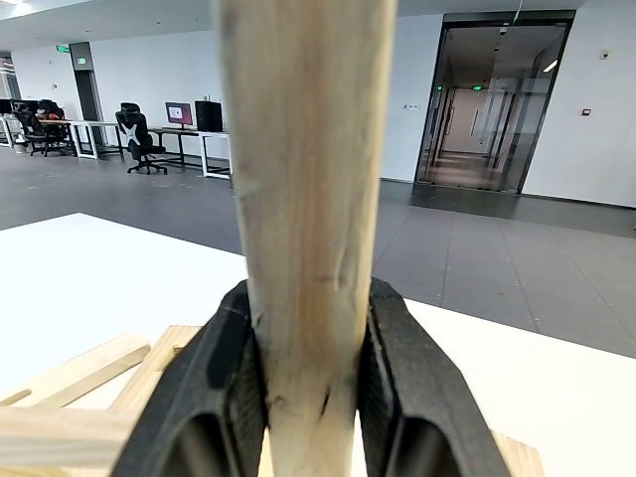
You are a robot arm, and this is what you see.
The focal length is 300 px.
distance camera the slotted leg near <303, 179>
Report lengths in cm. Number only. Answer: 5.2
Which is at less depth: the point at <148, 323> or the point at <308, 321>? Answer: point at <308, 321>
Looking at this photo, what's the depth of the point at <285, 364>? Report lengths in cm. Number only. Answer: 6.6
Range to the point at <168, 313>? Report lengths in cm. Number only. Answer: 39.2
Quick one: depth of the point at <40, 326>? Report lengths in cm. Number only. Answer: 35.3
